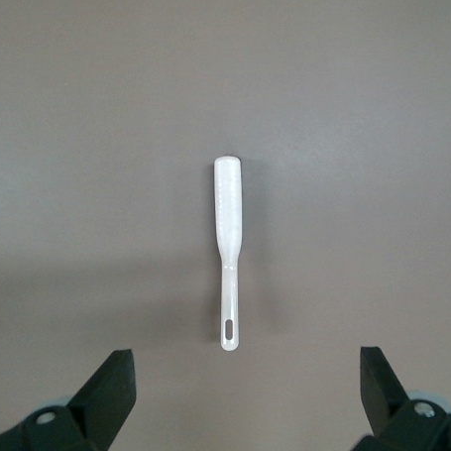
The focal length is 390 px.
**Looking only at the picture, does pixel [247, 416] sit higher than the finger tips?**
No.

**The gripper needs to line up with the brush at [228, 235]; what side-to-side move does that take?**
Left: 5.1 cm.

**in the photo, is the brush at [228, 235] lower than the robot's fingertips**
No.

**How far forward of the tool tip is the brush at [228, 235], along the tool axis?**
~40.1 cm.

